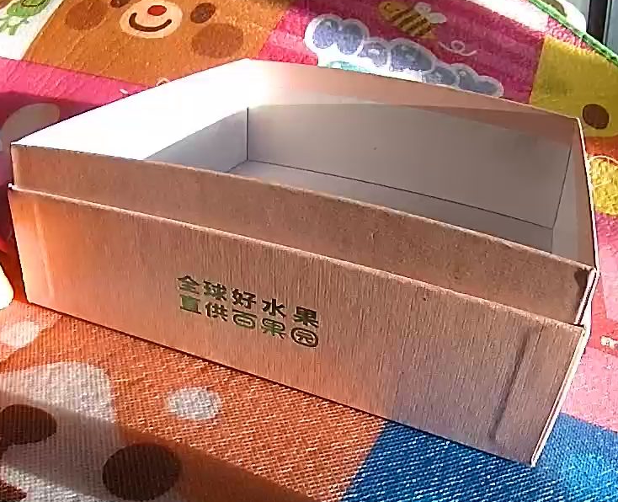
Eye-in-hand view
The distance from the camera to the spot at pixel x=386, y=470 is 17.3 centimetres.
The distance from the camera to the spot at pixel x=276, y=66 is 37.0 centimetres.
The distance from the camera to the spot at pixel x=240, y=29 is 47.0 centimetres.
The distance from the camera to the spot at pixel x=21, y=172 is 21.0 centimetres.
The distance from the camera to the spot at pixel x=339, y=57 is 45.9 centimetres.
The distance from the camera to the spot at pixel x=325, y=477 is 16.9 centimetres.
